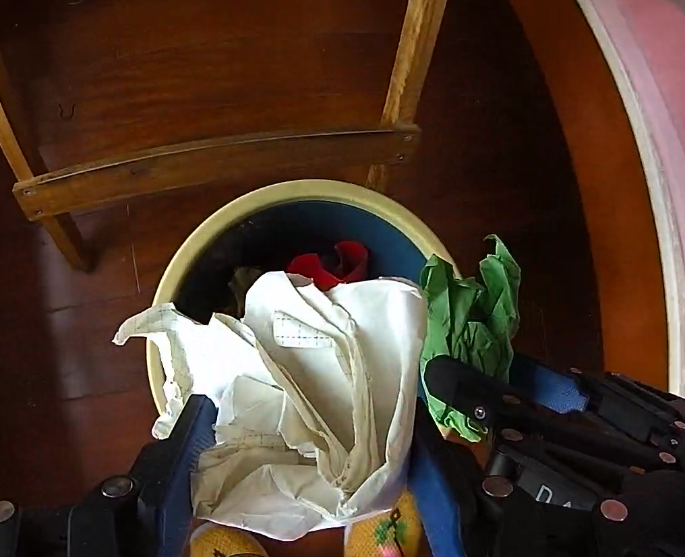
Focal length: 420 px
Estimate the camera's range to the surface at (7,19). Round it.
About 0.46 m.

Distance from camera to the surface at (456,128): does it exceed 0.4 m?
Yep.

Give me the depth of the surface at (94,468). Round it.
About 0.45 m.

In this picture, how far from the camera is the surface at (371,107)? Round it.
About 0.61 m.

